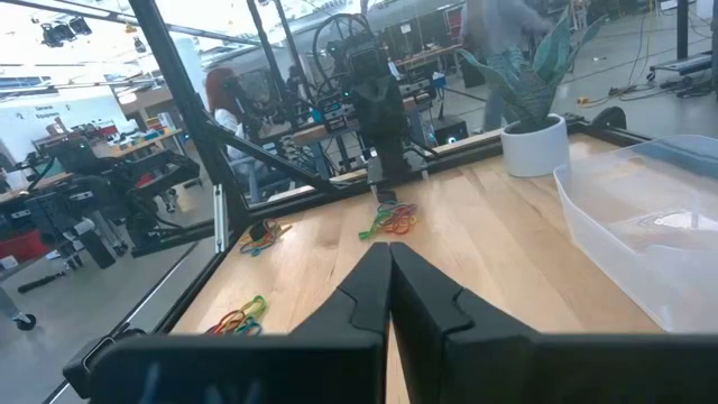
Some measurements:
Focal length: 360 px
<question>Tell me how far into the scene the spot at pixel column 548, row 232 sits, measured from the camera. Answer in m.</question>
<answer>The depth is 0.437 m.</answer>
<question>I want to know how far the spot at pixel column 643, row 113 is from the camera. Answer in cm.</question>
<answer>About 277.0 cm.</answer>
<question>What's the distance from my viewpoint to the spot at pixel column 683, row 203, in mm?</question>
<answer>406 mm.</answer>
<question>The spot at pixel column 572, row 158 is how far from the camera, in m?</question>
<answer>Somewhere near 0.612 m.</answer>
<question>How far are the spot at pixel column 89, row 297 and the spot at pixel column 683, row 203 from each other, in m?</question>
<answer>Just about 3.773 m.</answer>
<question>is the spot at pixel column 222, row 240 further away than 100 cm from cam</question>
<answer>no</answer>
